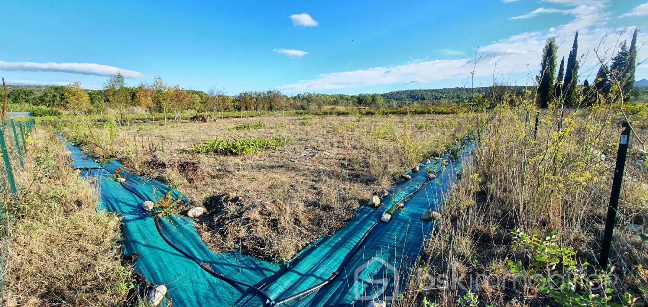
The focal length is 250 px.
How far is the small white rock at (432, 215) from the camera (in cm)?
318.6
